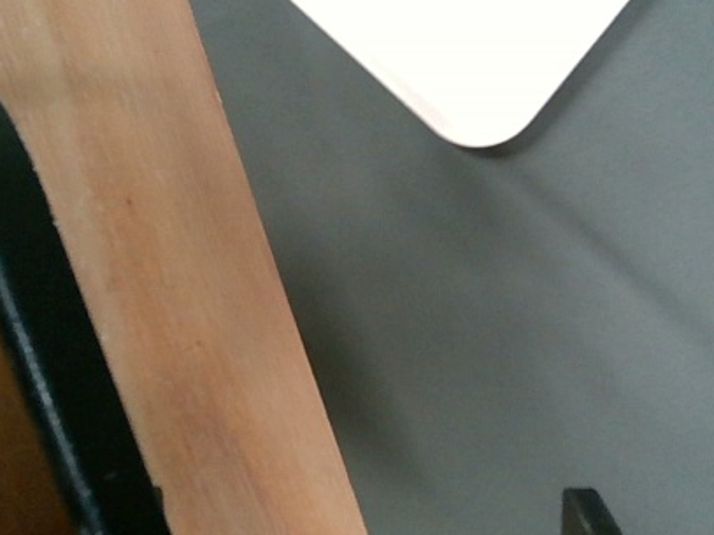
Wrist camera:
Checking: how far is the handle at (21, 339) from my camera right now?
4.2 in.
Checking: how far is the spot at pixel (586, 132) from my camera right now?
12.4 in.
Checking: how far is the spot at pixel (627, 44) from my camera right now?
11.7 in.
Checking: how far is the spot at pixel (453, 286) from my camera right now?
14.5 in.
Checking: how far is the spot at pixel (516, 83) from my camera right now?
12.6 in.
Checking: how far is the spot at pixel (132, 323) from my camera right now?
6.5 in.
